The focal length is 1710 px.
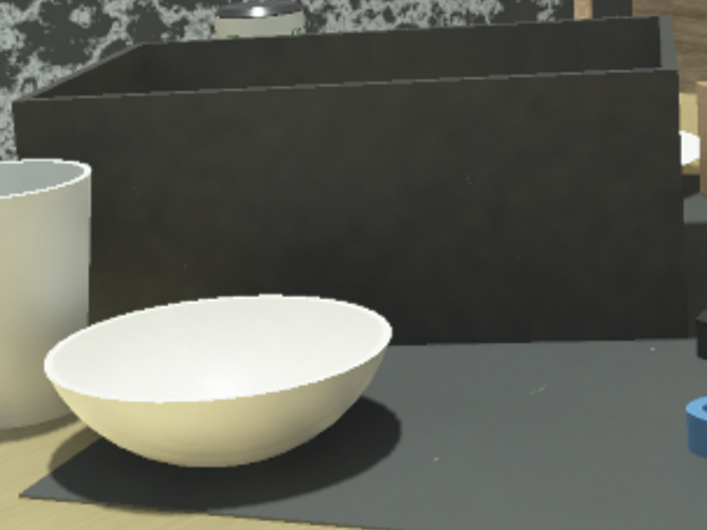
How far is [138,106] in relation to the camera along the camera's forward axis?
0.77 meters

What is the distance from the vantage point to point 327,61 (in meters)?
0.95

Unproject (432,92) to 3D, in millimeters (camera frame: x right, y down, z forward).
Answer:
(35, -76, 745)

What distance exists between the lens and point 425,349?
770 millimetres

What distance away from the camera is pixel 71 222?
0.70 meters

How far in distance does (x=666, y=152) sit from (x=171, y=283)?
232mm

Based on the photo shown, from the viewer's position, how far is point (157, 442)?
622mm

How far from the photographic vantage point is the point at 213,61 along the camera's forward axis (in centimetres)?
95.7

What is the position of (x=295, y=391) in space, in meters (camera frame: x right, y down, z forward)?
(-0.021, 0.045, 0.611)

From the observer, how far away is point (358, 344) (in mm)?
692

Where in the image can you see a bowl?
(220, 365)

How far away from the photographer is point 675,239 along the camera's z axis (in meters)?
0.74
